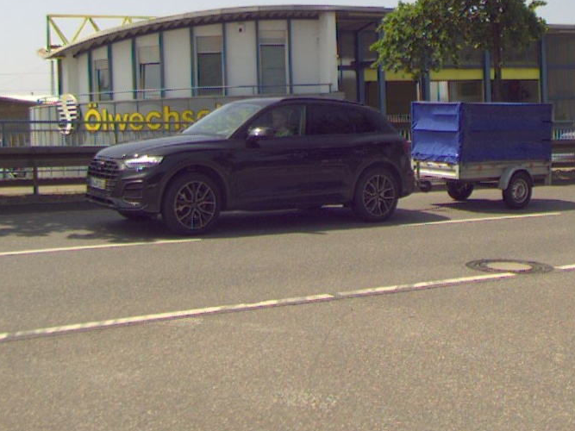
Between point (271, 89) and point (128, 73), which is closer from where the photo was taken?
point (271, 89)

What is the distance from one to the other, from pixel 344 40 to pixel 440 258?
84.0ft

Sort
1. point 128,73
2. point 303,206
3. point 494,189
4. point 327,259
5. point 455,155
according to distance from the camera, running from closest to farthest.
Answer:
point 327,259, point 303,206, point 455,155, point 494,189, point 128,73

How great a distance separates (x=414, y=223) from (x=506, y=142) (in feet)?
11.1

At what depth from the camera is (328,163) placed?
11.3 meters

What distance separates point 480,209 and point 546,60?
1058 inches

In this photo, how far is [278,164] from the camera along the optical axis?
36.7ft

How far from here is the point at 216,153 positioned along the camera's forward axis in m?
10.9

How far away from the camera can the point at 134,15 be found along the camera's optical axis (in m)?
30.0

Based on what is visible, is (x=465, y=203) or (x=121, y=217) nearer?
(x=121, y=217)

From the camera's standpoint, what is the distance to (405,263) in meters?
8.37

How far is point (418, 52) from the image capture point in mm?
19475

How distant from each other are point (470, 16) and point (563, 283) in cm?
1260

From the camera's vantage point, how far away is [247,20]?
98.7 ft

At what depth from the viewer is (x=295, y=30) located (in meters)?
30.5

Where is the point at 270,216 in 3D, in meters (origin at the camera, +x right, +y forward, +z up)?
(-0.21, 11.04, -0.01)

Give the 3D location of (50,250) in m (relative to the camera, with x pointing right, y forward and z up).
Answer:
(-2.39, 8.75, -0.33)

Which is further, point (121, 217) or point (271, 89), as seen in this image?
point (271, 89)

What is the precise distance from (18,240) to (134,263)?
190 centimetres

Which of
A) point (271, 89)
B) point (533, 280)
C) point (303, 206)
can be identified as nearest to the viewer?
point (533, 280)

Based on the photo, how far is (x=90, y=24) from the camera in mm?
33783

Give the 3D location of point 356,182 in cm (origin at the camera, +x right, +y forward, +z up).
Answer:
(95, 1165, 45)

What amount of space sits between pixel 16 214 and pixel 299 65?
2028cm
